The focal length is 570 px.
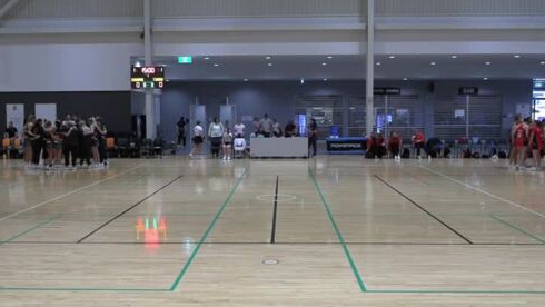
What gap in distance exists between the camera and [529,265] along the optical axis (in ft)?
20.0

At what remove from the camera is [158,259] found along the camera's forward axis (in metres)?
6.35

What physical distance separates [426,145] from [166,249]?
1942cm

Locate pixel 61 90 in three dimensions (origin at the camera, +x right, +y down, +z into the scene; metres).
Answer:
(-8.54, -2.55, 23.15)

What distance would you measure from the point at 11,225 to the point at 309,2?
16715 mm

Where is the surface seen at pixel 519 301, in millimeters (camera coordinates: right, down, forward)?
(2095, 1257, 4904)

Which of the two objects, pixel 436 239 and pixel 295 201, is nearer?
pixel 436 239

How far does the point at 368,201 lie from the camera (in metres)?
10.7

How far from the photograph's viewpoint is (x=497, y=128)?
3074cm

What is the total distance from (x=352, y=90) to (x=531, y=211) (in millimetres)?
21446

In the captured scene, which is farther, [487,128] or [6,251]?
[487,128]

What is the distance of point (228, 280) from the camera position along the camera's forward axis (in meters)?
5.53

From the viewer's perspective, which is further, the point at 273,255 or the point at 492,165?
the point at 492,165

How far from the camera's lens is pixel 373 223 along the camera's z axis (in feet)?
28.0

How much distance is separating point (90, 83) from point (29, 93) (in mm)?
2544

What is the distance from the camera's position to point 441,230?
7.96 meters

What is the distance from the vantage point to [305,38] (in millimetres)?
22674

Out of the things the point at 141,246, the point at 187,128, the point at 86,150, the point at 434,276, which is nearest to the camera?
the point at 434,276

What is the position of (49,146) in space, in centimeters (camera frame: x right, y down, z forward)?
(-671, -22, 1720)

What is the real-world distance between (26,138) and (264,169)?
7314 mm

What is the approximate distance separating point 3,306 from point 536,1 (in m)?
22.8

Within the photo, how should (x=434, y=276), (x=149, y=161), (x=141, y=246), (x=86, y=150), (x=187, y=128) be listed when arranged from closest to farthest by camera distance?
1. (x=434, y=276)
2. (x=141, y=246)
3. (x=86, y=150)
4. (x=149, y=161)
5. (x=187, y=128)

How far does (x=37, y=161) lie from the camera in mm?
17166
